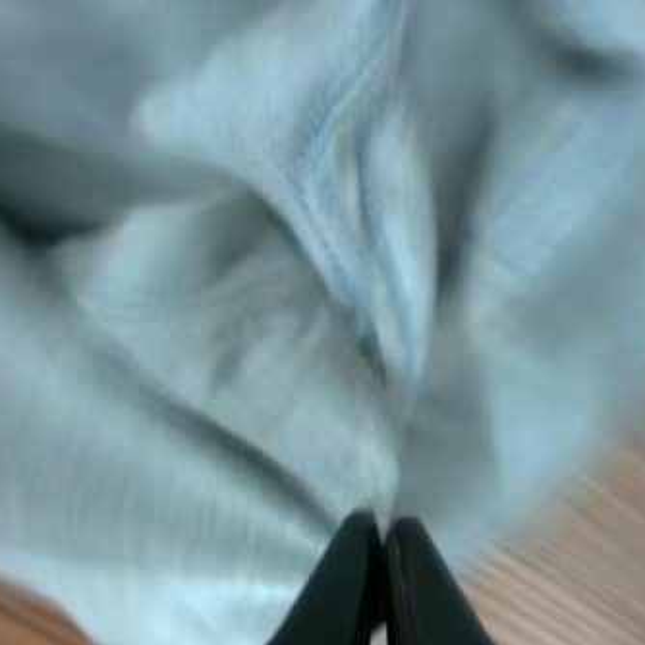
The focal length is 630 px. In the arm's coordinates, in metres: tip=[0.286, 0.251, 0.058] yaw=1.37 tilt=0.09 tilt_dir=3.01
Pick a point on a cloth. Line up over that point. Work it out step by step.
Cloth: pixel (259, 244)
Going straight down, the gripper lands at: (383, 368)
Offset right in the image ≈ -0.030 m
Offset up in the image ≈ 0.031 m
Image right, in the arm's axes = (cos(yaw), sin(yaw)) = (cos(1.37), sin(1.37)) = (0.199, 0.980)
Image up, in the arm's axes = (-sin(yaw), cos(yaw)) = (-0.980, 0.199)
Move = offset right * image right + offset up * image up = -0.030 * (0.199, 0.980) + 0.031 * (-0.980, 0.199) = (-0.036, -0.023) m
New position = tip + move = (0.286, 0.251) + (-0.036, -0.023) = (0.250, 0.228) m
Length of the move = sqrt((-0.036)^2 + (-0.023)^2) = 0.043 m
Lined up to begin with (within 0.02 m)? 0.043 >= 0.02, so no
